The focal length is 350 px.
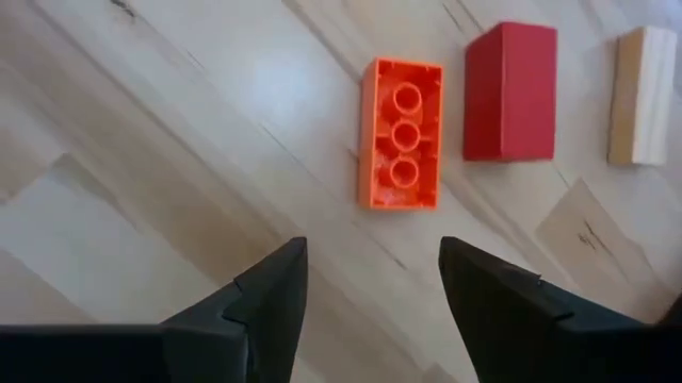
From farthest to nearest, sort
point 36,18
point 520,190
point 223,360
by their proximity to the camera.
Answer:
1. point 520,190
2. point 36,18
3. point 223,360

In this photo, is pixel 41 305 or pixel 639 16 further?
pixel 639 16

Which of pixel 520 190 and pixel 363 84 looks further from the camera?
pixel 520 190

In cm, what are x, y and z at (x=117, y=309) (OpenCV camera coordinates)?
(-9.9, 5.0, 14.7)

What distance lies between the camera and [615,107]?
0.650ft

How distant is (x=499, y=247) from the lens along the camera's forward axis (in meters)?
0.188

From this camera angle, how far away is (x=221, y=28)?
15.4 cm

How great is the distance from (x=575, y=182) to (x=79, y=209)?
25.0cm

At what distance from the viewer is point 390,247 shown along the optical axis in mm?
174

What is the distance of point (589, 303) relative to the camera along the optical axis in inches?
2.55

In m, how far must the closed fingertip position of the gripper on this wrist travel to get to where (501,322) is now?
0.043

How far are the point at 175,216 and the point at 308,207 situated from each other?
0.193 feet

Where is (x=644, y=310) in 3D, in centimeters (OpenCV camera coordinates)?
(18.2, 7.2, 21.2)

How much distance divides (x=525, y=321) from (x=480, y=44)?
0.477 ft

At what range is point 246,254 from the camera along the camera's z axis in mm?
159

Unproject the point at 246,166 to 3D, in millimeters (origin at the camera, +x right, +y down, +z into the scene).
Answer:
(-47, -12, 158)

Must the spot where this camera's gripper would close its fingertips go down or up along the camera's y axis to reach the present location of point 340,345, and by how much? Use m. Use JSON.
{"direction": "down", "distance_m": 0.056}

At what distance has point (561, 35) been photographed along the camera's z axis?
0.194 meters

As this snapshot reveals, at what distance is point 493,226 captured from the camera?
0.187 meters

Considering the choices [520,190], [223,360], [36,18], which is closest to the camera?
[223,360]

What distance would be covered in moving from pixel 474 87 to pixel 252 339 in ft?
0.513

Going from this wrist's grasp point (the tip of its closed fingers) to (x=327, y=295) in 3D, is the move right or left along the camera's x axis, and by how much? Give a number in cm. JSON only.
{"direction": "left", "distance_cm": 2.1}

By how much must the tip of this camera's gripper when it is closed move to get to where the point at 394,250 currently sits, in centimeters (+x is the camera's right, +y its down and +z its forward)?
(1.3, 1.0, 6.6)

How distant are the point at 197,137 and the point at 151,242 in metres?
0.050

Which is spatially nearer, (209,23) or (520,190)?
(209,23)

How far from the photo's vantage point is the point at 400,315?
177mm
